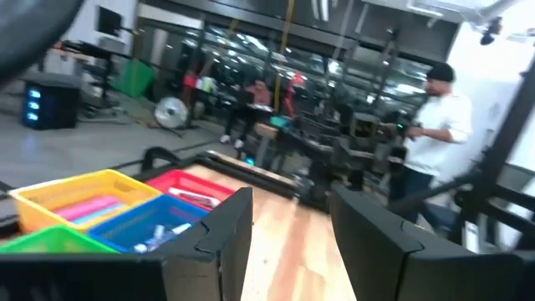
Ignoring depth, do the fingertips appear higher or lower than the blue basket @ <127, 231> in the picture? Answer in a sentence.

The fingertips are higher in the picture.

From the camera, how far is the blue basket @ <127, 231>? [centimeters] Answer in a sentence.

Seen from the camera, the blue basket @ <127, 231> lies at a depth of 36.7 centimeters.

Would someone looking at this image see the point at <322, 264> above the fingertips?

No.

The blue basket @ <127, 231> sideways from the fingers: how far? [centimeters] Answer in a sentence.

For the fingers to line up with the blue basket @ <127, 231>, the hand should shift 20.4 centimeters left.

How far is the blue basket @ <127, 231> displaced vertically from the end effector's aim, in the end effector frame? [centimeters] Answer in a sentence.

According to the wrist camera, the blue basket @ <127, 231> sits relative to the claw's center line at 17.0 centimeters down.

